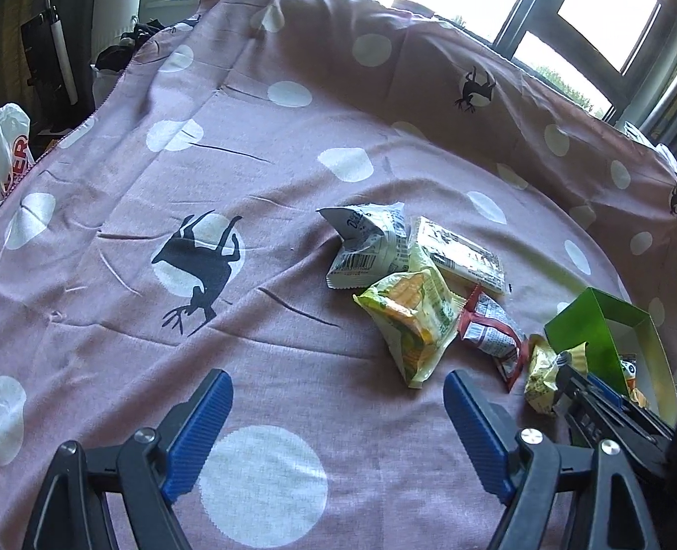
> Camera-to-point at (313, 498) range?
5.1 in.
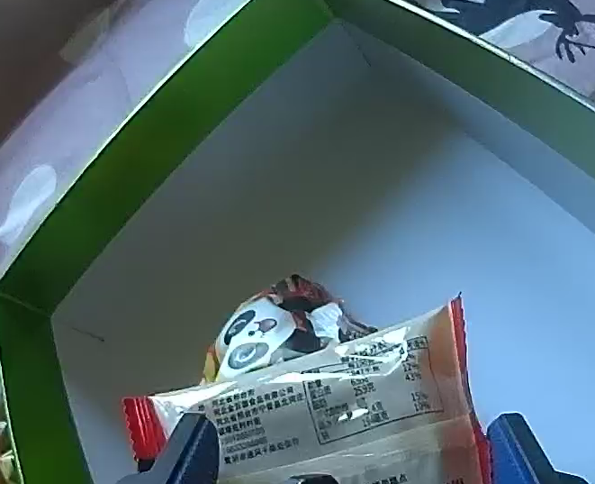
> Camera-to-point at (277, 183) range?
10.0 in.
